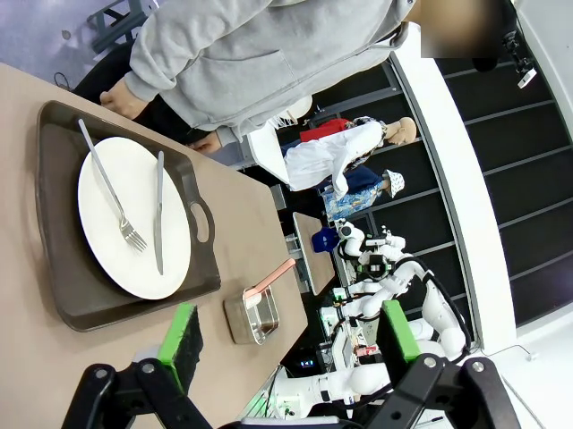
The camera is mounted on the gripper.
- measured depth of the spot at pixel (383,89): 189.1 inches
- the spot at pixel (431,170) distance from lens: 176.0 inches
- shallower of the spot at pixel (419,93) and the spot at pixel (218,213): the spot at pixel (218,213)
